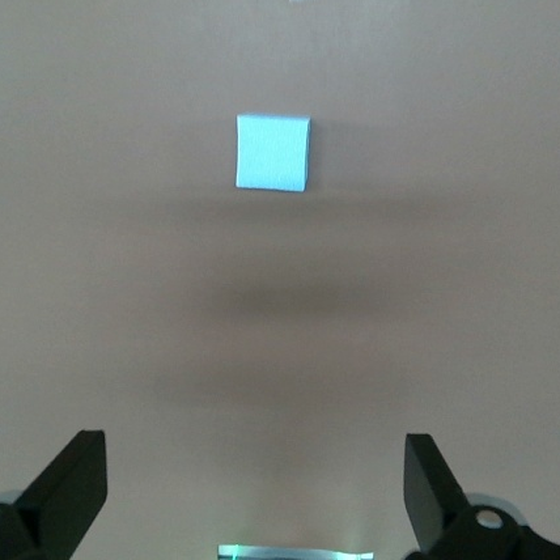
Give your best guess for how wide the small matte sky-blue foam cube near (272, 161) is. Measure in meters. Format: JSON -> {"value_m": 0.059}
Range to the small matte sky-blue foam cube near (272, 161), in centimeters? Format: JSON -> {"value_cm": 44.6}
